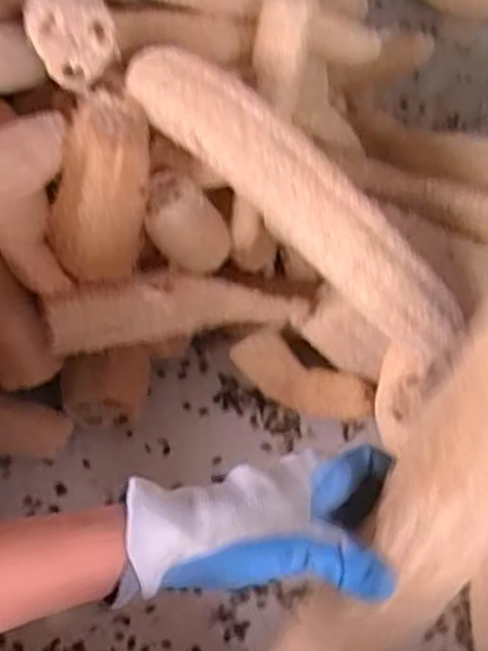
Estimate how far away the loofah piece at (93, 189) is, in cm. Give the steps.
Edges: (109, 93), (88, 285)
Actual size ≈ 18.3 cm
Apparent size = √((109 − 88)² + (285 − 93)²) = 193 px
Focal length ≈ 790 px
Depth = focal length × actual size / apparent size = 790 × 18.3 / 193 = 74.9 cm
